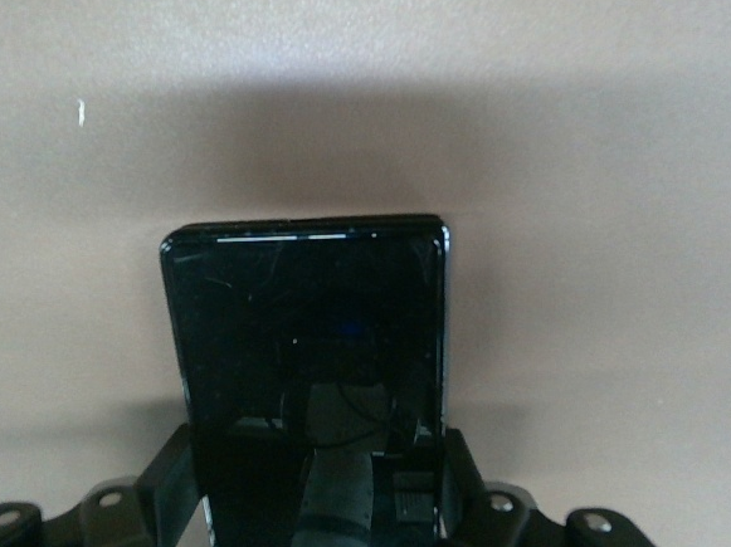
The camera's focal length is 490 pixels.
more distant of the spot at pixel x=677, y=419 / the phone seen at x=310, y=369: spot at pixel x=677, y=419
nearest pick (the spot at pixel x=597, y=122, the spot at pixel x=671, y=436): spot at pixel x=597, y=122
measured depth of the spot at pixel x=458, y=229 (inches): 5
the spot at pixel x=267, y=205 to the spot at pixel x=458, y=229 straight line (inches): 2
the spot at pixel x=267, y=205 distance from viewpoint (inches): 5
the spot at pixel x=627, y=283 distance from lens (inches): 5
